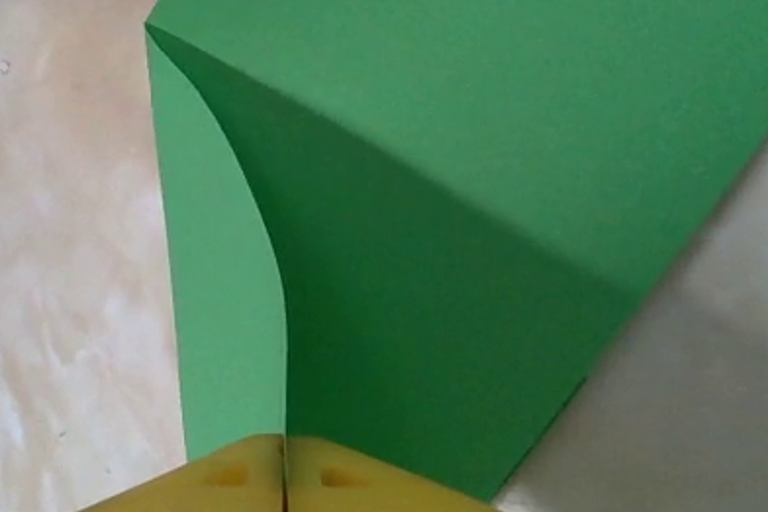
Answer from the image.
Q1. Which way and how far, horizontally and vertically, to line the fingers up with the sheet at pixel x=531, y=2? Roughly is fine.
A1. Right by 1 inch, up by 2 inches.

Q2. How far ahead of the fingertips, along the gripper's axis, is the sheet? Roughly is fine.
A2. Around 2 inches.

